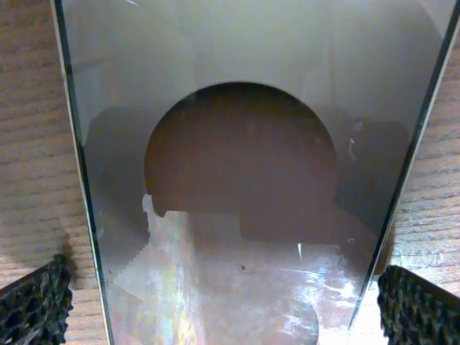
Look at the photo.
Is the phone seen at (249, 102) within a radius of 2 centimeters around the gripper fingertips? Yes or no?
no
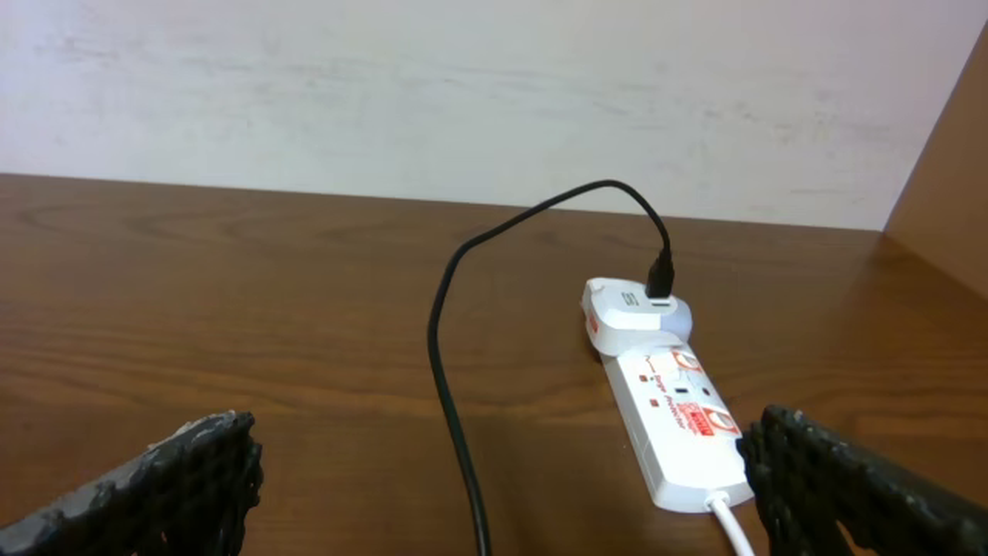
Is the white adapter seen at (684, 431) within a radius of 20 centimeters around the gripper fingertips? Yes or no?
no
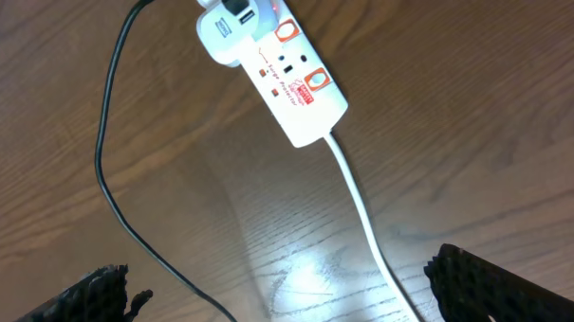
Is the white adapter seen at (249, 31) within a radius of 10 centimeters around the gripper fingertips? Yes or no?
no
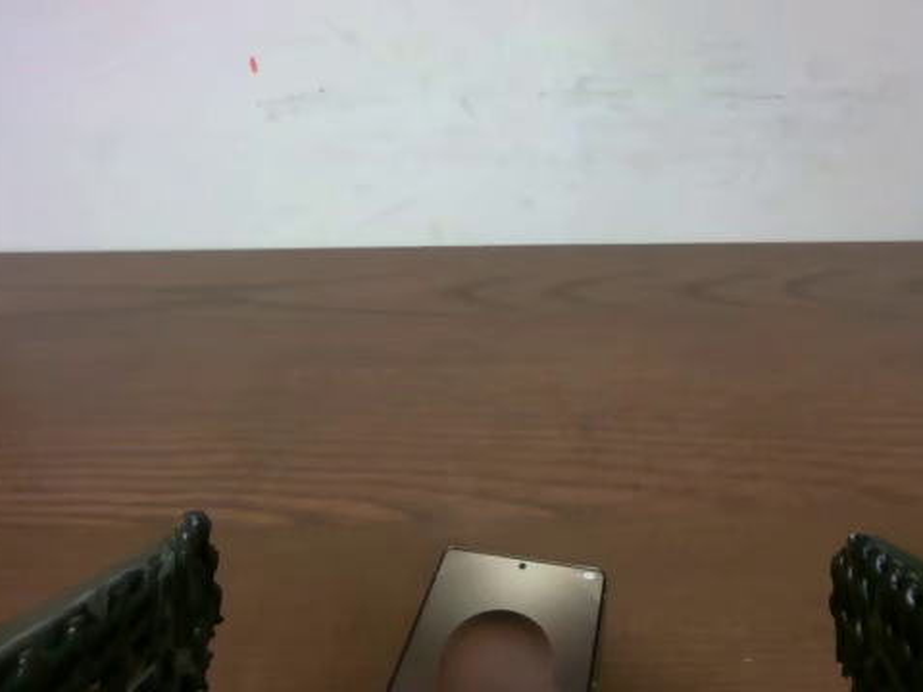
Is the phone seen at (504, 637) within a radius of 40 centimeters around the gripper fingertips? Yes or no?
yes
